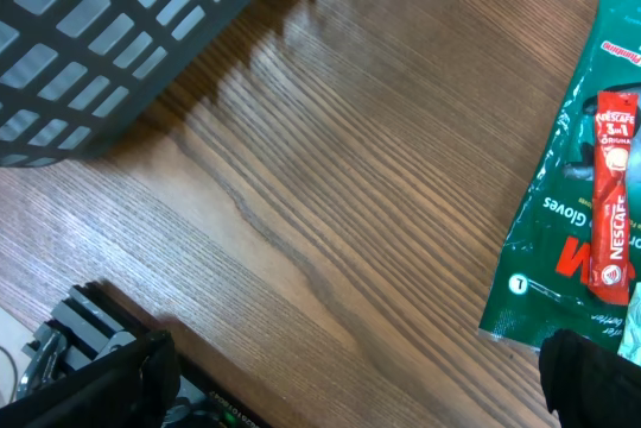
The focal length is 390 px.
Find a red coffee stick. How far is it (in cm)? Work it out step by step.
Pixel: (616, 111)
Edge pixels: (607, 303), (617, 92)
Span in the image = √((617 − 607)² + (303 − 92)²) = 211 px
True span ≈ 15.5 cm
Distance from the camera = focal length × true span ÷ span in the image = 390 × 15.5 ÷ 211 = 28.6 cm
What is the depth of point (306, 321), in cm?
29.6
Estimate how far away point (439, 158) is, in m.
0.30
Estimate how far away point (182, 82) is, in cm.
30.3
